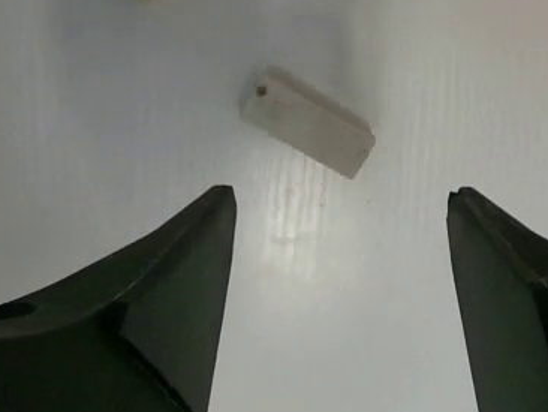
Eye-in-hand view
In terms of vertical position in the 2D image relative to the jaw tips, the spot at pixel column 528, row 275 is further down.
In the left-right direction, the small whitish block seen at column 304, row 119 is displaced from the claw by 0.6 inches left.
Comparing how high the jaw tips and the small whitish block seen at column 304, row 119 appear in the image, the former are lower.
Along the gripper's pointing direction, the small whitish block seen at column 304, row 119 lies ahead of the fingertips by 3.0 inches.
